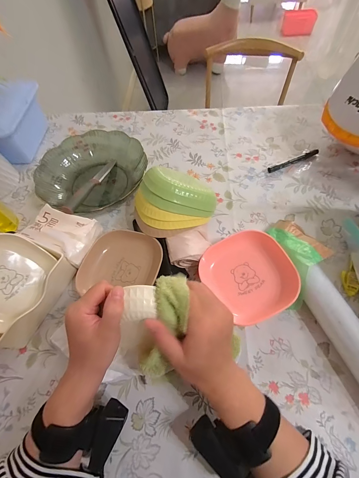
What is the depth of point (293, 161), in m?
0.536
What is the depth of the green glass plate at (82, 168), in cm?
53.1
